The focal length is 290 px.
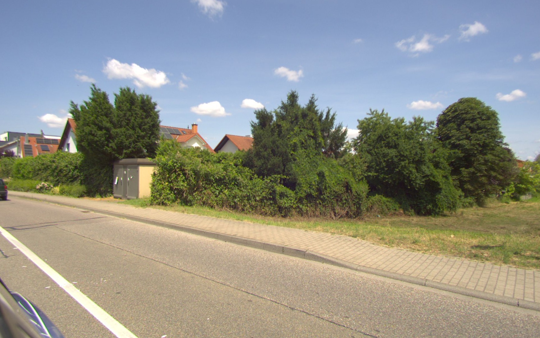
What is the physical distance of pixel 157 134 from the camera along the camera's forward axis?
58.4 ft

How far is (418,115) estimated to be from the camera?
29.3 metres

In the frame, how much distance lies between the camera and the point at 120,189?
1645 centimetres

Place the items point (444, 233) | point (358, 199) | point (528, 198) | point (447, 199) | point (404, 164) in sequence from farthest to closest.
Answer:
point (528, 198) → point (447, 199) → point (404, 164) → point (358, 199) → point (444, 233)

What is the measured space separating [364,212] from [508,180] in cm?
3002

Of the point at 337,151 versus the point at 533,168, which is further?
the point at 533,168

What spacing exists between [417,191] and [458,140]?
38.3 feet

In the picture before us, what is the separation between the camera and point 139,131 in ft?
54.3

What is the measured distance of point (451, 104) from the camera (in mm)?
34965

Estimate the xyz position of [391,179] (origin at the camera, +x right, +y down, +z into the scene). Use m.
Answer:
(9.65, 0.85, 23.27)

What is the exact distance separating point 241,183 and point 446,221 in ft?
52.7

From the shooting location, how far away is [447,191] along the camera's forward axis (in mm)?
23613

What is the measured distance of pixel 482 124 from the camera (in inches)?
1233

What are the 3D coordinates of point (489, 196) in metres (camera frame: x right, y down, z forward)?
(24.61, 3.06, 32.95)

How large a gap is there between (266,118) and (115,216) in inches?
457

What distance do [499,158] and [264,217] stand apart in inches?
1143

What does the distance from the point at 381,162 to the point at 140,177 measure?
1799cm

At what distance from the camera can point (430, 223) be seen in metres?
20.5

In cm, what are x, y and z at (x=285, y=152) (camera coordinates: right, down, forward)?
(92, -93, 1719)

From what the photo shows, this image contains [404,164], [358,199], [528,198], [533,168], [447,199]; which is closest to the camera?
[358,199]

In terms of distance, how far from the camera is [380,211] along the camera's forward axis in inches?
881

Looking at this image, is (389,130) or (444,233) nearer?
(444,233)

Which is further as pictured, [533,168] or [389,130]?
[533,168]
